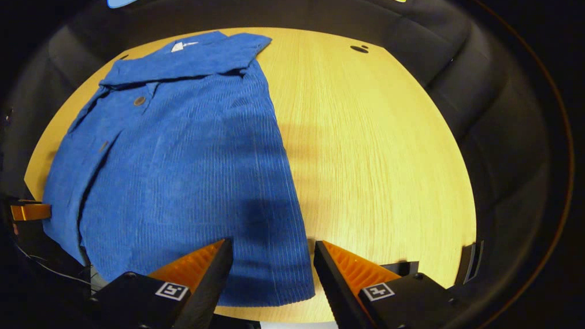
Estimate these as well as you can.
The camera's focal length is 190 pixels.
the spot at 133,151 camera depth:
6.4 inches
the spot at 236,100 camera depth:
8.7 inches
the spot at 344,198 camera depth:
7.1 inches
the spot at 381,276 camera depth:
3.3 inches
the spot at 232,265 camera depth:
5.0 inches
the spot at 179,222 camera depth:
5.4 inches
